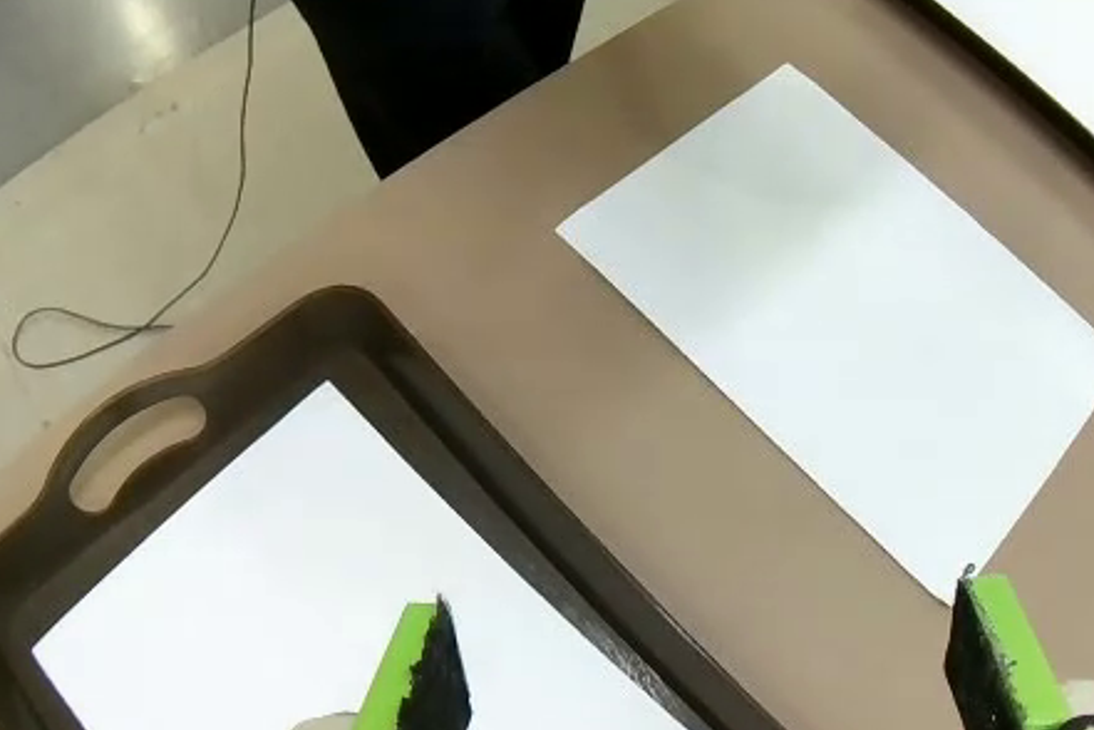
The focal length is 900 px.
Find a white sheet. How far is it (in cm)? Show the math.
Position in the image: (926, 381)
Edge pixels: (680, 140), (1038, 487)
Size in the image = √((1038 - 680)² + (487 - 140)²) = 499 px
Real size ≈ 29.3 cm
Depth = focal length · real size / size in the image = 900 · 29.3 / 499 = 52.8 cm
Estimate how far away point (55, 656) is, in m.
0.346
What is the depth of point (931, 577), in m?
0.440
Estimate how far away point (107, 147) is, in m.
1.436
